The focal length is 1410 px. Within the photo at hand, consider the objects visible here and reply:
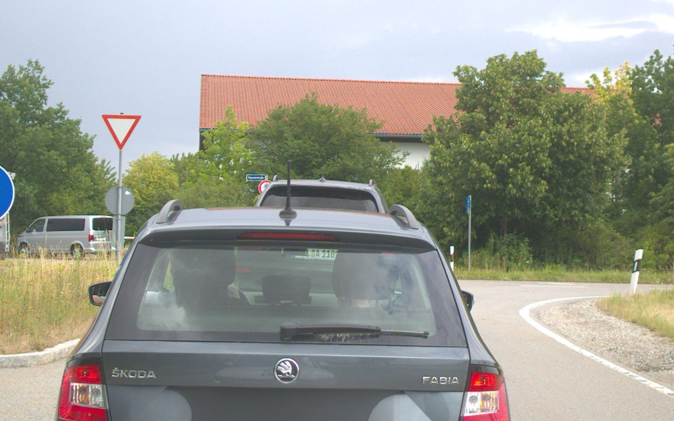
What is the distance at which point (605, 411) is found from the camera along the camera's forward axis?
1100 cm

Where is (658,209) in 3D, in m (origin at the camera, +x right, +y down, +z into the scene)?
(13.50, -0.05, 59.46)

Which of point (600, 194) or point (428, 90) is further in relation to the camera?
point (428, 90)

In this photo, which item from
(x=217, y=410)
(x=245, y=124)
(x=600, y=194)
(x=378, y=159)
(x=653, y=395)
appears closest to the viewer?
(x=217, y=410)

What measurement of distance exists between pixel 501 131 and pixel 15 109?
23577 mm

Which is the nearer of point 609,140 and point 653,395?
point 653,395

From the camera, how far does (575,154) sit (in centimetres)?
5114

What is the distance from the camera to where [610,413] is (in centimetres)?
1089

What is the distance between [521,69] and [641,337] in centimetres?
3450

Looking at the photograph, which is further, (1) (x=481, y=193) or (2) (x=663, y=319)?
(1) (x=481, y=193)

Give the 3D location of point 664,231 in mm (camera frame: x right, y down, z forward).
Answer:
(12647, 816, 54638)

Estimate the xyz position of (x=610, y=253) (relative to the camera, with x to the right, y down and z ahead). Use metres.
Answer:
(10.63, 1.66, 55.10)

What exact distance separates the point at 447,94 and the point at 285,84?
29.5 feet

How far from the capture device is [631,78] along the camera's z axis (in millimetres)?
65401

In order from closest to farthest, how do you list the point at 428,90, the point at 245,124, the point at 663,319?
the point at 663,319, the point at 245,124, the point at 428,90

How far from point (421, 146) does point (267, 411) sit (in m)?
64.5

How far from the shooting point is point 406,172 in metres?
65.3

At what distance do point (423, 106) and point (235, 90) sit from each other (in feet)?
33.3

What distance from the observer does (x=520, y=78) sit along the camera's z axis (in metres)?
52.8

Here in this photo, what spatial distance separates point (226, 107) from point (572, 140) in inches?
982

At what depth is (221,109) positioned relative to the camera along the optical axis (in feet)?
233

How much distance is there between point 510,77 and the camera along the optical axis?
171ft

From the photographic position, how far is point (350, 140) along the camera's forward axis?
5784 cm
